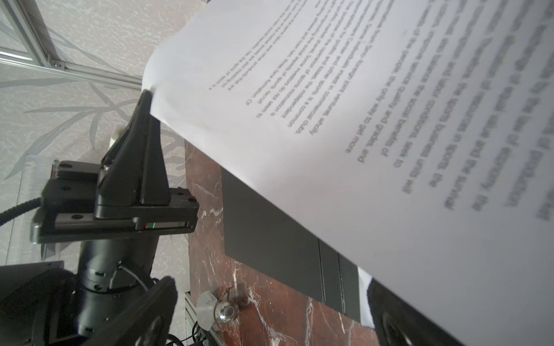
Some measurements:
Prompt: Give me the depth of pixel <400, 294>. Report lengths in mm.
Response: Pixel <400, 294> sits about 76 mm away.

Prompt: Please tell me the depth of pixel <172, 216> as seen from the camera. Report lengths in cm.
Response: I'd say 15.8 cm.

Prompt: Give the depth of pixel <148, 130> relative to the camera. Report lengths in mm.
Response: Its depth is about 143 mm.

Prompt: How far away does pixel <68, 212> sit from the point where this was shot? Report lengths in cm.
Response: Maybe 13.9 cm.

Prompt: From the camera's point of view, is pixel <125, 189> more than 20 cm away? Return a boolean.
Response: False

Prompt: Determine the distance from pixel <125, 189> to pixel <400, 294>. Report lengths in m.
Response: My estimate is 0.167 m.

